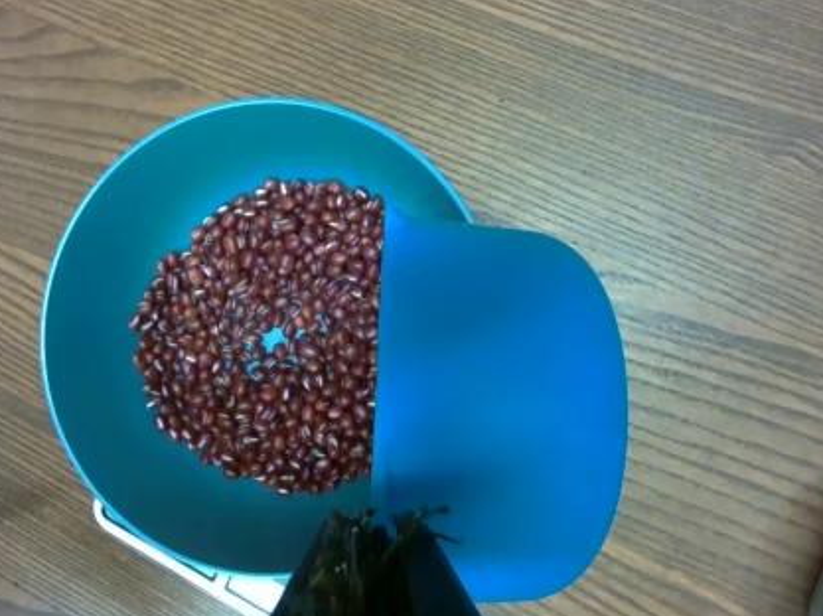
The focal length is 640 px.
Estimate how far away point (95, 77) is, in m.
0.345
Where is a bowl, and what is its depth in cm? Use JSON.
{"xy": [89, 360], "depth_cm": 24.5}
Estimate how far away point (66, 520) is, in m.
0.336
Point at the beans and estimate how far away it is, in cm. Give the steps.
Pixel: (259, 360)
Edge pixels: (246, 477), (261, 187)
Apparent span = √((261 - 246)² + (477 - 187)²) = 290 px
True span ≈ 12.3 cm
Depth = focal length × true span / apparent span = 640 × 12.3 / 290 = 27.1 cm
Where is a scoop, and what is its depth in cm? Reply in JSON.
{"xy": [506, 409], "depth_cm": 10.5}
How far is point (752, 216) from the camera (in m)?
0.300
